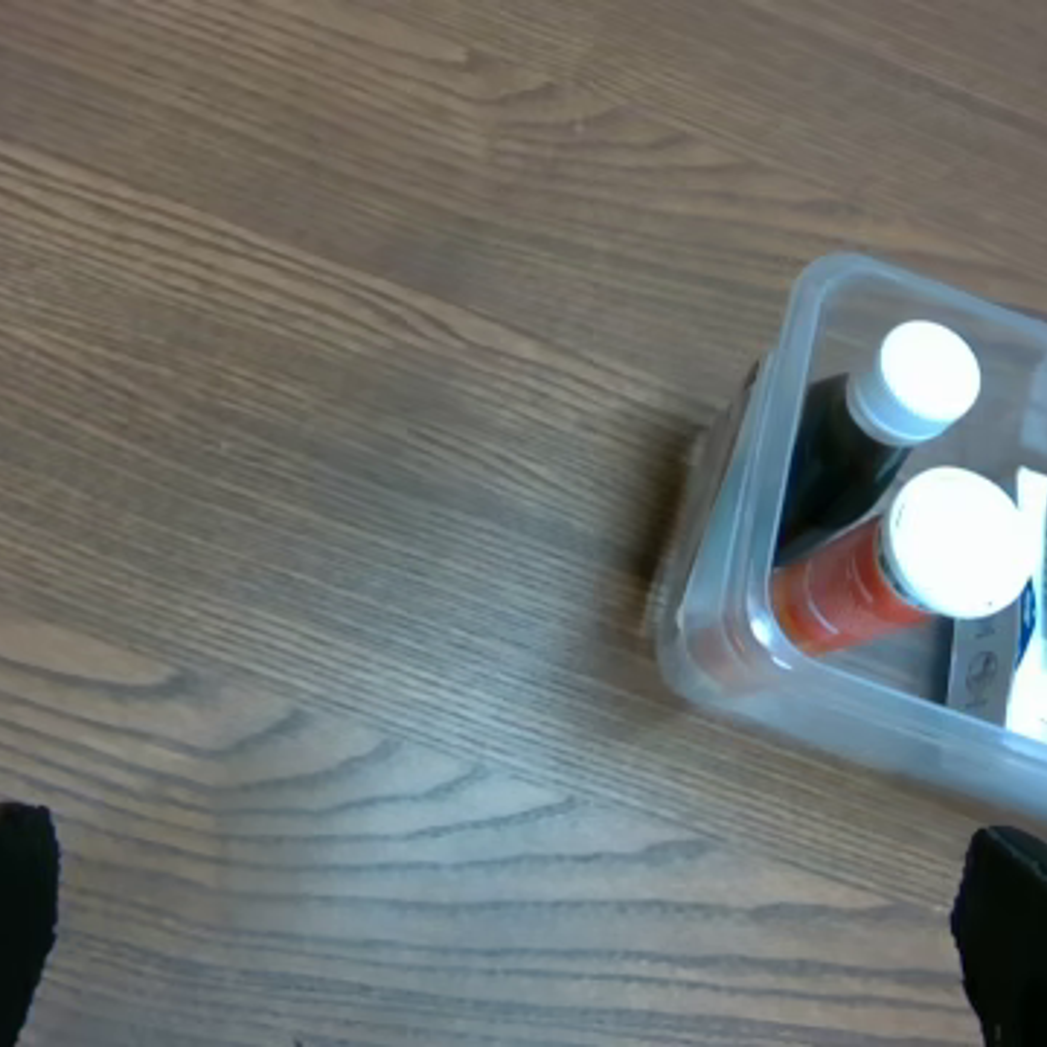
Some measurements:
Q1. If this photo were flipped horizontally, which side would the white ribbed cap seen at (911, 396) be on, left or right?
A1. left

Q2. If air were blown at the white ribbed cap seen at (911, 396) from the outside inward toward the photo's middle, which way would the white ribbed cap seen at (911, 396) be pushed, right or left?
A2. left

